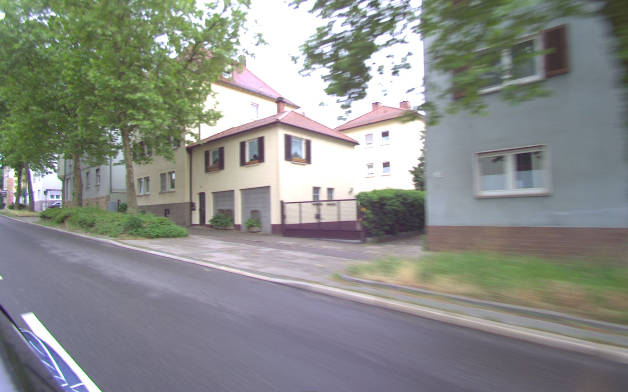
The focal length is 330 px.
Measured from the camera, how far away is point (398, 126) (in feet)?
95.0

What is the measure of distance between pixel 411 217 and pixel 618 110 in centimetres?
866

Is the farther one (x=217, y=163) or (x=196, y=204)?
(x=196, y=204)

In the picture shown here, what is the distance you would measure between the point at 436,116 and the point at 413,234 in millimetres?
10116

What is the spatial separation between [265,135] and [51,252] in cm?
1032

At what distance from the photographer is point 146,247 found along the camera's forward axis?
1033 centimetres

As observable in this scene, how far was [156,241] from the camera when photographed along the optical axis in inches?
495

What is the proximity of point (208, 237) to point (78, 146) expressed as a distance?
1243 cm

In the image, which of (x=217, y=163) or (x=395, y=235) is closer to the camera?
(x=395, y=235)

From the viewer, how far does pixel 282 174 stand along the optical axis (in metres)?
16.6

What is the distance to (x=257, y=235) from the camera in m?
16.6

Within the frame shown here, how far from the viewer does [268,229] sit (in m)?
17.1

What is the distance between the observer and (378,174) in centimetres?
3016

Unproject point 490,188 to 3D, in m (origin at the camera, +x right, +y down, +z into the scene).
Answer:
(5.58, -0.19, 10.03)

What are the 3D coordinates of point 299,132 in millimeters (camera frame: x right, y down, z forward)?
(-547, -3298, 17768)

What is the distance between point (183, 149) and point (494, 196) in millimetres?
19129

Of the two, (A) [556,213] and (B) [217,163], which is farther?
(B) [217,163]

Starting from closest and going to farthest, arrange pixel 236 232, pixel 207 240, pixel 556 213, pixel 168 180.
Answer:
pixel 556 213 < pixel 207 240 < pixel 236 232 < pixel 168 180

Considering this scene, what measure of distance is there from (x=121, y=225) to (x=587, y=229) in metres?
15.2

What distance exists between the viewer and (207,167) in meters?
20.4

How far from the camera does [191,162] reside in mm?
22188

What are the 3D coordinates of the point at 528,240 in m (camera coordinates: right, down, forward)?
(6.15, 1.26, 9.16)

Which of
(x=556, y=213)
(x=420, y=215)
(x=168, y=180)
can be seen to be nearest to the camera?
(x=556, y=213)
